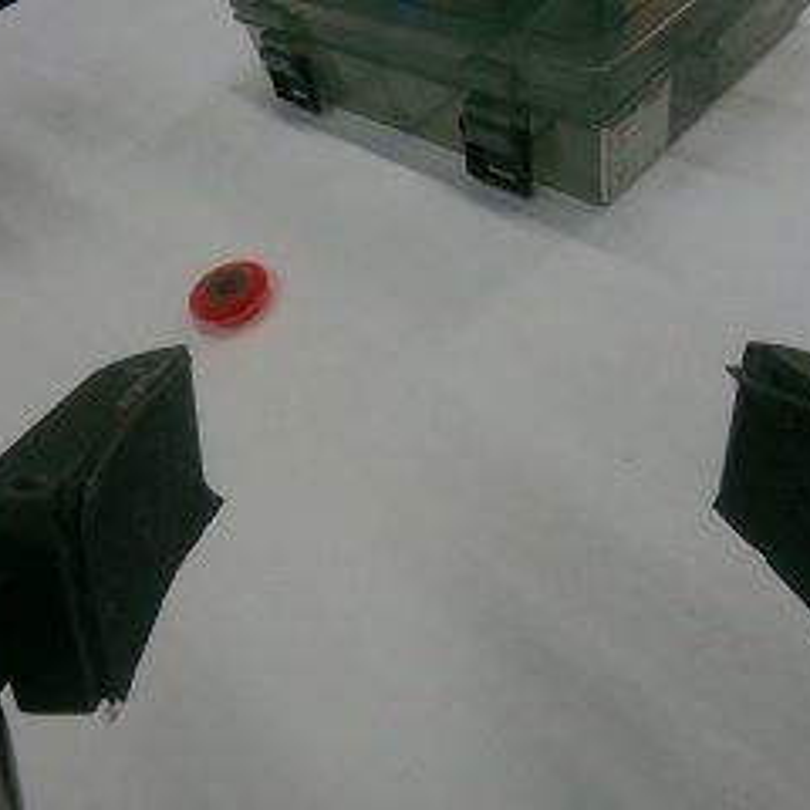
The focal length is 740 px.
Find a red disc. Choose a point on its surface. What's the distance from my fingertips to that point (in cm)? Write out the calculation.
Where the fingertips would meet: at (468, 447), depth ≈ 11.2 cm
Red disc: at (231, 295), depth ≈ 25.0 cm
Forward = object depth - fingertip depth = 25.0 - 11.2 = 13.8 cm
Right of the fingertips ≈ -7.0 cm
Down from the fingertips ≈ -4.4 cm
Straight-line distance = √(forward² + right² + down²) = √(13.8² + (-7.0)² + (-4.4)²) = 16.1 cm
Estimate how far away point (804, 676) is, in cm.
14.8
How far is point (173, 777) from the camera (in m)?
0.17
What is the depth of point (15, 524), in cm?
6.7
